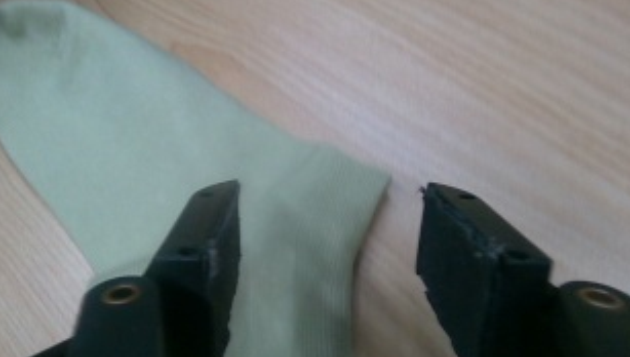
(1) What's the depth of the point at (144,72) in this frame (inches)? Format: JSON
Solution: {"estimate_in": 6.3}
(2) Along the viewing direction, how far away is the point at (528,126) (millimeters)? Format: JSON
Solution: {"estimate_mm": 145}
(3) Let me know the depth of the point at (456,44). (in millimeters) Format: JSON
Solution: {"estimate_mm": 162}
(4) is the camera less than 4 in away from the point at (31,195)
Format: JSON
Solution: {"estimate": false}
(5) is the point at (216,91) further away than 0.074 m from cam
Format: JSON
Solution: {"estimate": true}
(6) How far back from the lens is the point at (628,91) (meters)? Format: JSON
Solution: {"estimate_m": 0.146}
